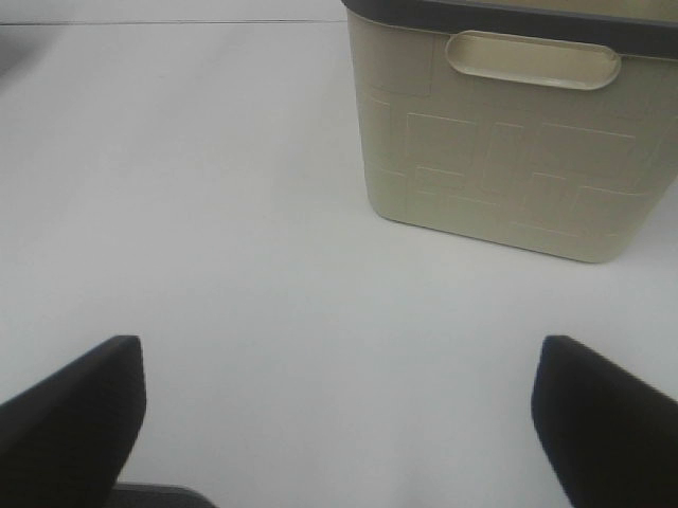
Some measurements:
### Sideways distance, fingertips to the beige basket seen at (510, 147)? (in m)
right: 0.12

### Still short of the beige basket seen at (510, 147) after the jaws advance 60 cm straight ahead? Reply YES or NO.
NO.

